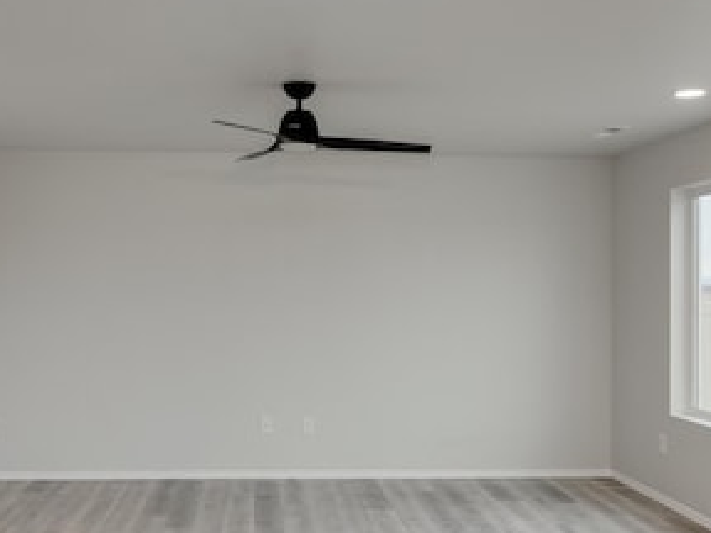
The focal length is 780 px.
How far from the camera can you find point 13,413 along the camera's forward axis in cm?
581

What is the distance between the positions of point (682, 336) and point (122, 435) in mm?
4147

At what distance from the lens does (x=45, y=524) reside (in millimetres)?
4725

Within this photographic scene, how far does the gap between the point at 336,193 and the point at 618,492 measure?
3050 mm

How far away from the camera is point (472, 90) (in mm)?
4167

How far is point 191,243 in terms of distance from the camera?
5.99 metres

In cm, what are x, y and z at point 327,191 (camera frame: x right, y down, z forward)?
(-24, -60, 612)

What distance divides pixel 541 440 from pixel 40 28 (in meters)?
4.85

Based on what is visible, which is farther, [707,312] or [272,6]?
[707,312]

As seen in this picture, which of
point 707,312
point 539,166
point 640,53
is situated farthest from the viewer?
point 539,166

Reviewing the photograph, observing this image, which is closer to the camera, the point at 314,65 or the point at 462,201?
the point at 314,65

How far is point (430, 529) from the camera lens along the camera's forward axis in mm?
4835

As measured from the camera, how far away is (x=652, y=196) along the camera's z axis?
575 centimetres

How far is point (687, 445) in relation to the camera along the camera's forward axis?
5249 mm

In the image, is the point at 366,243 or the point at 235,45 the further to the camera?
the point at 366,243

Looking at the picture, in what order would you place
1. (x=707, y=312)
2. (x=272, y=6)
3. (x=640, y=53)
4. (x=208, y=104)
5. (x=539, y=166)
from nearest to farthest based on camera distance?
1. (x=272, y=6)
2. (x=640, y=53)
3. (x=208, y=104)
4. (x=707, y=312)
5. (x=539, y=166)

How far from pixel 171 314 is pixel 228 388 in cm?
73

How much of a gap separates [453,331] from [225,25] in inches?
146

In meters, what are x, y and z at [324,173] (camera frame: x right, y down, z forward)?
(-0.26, -0.73, 6.11)

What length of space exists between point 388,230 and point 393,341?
88 cm

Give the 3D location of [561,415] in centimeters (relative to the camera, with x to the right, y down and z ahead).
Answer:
(163, 119, 632)

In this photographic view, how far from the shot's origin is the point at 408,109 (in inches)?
181

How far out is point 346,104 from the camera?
174 inches
